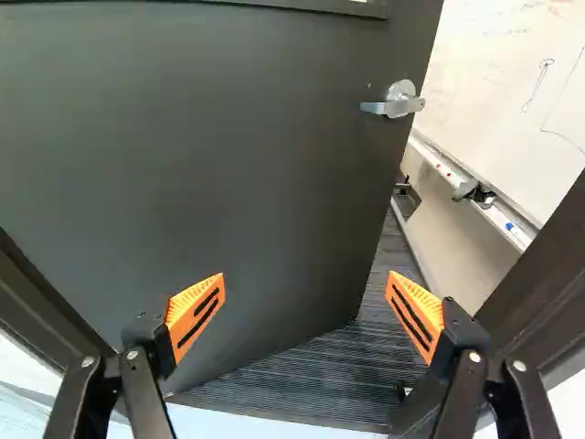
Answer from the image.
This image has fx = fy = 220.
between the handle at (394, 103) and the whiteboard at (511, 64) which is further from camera whiteboard
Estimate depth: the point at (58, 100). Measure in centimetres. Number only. 31.1
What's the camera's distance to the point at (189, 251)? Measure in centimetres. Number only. 53.8
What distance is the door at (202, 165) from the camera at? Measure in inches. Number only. 17.4
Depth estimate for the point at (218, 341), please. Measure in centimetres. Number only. 78.8
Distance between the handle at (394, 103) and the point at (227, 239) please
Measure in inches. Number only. 19.7
